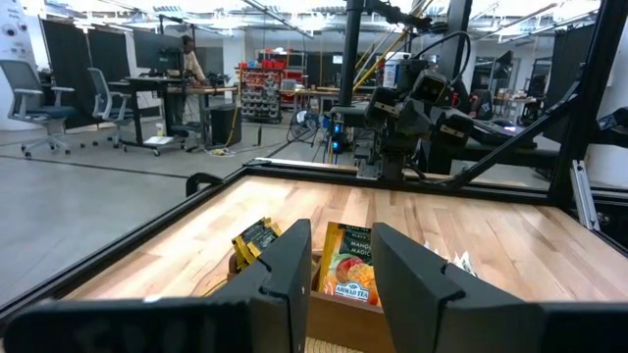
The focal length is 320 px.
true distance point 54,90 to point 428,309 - 465.5cm.
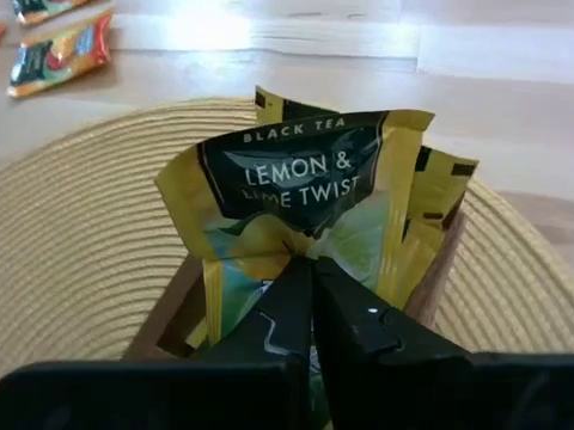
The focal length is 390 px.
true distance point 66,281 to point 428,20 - 26.5cm.
